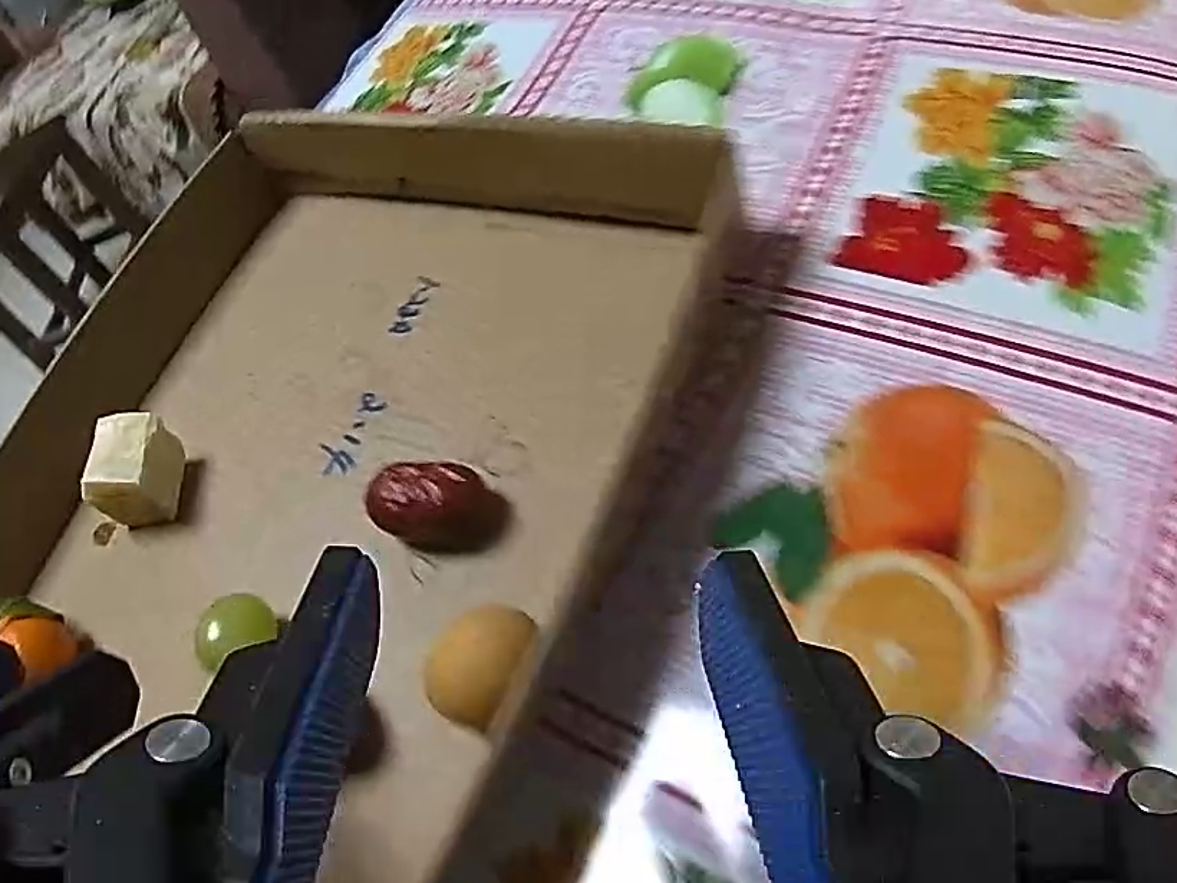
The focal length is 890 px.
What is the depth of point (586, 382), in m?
0.237
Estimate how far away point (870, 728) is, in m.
0.080
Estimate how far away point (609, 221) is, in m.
0.273
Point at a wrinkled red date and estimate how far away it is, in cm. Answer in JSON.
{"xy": [431, 506], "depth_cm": 21.1}
